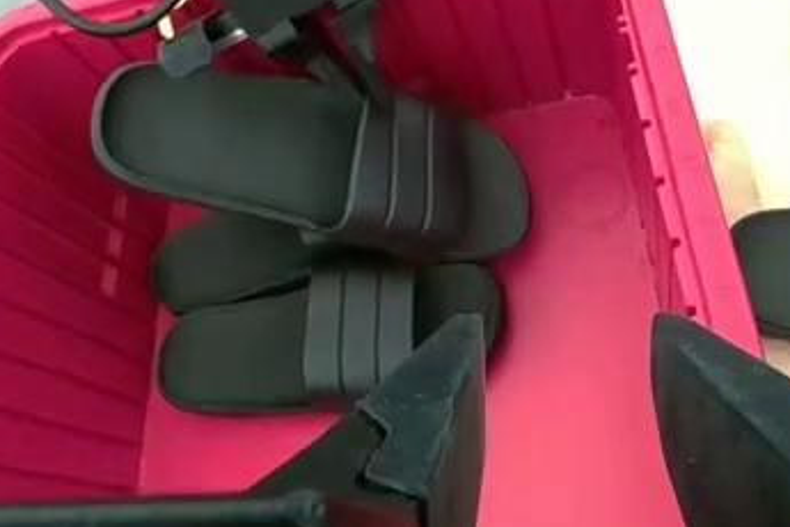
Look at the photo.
Compute the distance along the gripper's forward axis from the finger tips to the top slide @ (241, 154).
32.4 cm
Does the top slide @ (241, 154) lie left or right of the jaws?
left
